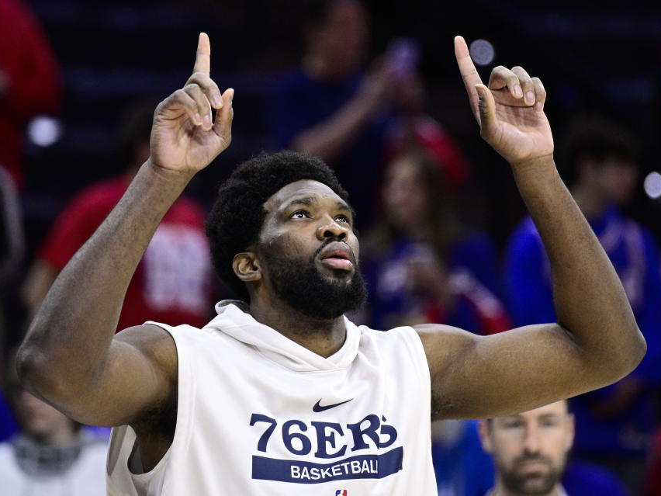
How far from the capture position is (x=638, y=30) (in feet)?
53.4

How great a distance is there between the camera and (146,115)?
11.7 metres

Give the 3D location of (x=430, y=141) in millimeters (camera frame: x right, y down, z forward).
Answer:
(525, -560, 13054)

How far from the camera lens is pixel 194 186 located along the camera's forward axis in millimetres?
14368

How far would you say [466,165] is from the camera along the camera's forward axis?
1492 centimetres

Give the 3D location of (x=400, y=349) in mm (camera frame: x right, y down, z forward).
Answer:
(187, 270, 6594)

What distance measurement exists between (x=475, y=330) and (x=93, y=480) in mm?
2266

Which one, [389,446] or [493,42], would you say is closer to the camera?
[389,446]

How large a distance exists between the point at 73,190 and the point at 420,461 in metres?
8.98

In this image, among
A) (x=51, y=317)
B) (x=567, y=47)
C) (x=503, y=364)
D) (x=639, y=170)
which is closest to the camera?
(x=51, y=317)

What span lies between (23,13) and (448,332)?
683cm

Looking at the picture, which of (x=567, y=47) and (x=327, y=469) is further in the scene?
(x=567, y=47)

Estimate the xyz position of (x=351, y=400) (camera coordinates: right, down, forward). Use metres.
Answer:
(0.05, 0.39, 6.28)

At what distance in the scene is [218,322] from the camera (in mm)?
6453

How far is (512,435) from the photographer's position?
834 cm

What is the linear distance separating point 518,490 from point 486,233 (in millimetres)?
6622

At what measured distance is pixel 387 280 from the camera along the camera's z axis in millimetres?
11640

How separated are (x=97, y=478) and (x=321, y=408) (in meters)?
3.83

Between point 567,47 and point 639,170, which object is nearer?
point 639,170

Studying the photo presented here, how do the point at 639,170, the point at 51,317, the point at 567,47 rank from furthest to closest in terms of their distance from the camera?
the point at 567,47 → the point at 639,170 → the point at 51,317

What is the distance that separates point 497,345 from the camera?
21.5ft

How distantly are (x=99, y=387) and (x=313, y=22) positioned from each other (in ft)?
22.6

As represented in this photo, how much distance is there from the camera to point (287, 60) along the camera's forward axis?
16.2 m
